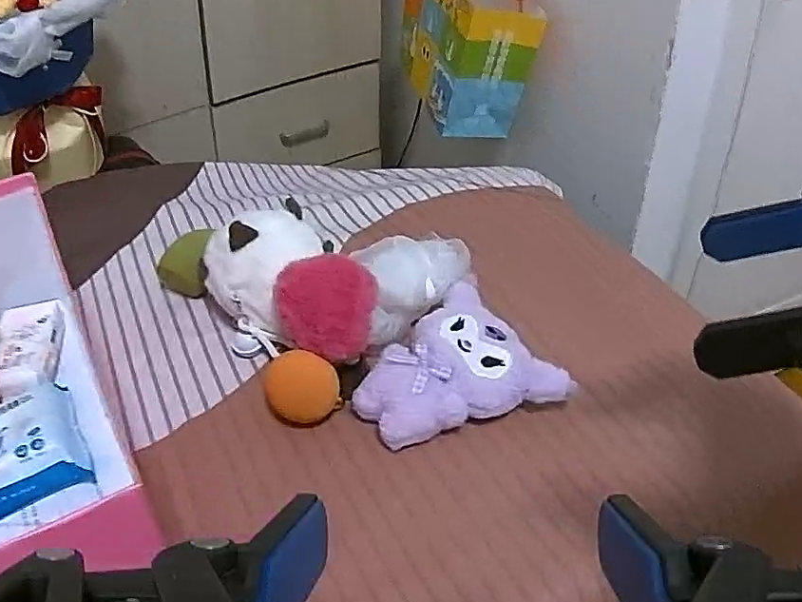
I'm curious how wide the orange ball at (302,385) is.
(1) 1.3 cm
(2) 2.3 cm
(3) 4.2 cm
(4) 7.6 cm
3
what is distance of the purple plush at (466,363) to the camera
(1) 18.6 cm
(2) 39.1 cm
2
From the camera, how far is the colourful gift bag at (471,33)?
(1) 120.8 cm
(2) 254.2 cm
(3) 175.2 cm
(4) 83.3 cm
4
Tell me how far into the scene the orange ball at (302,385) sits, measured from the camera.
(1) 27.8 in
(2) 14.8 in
2
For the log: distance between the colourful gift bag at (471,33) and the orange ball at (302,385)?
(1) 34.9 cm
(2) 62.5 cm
2
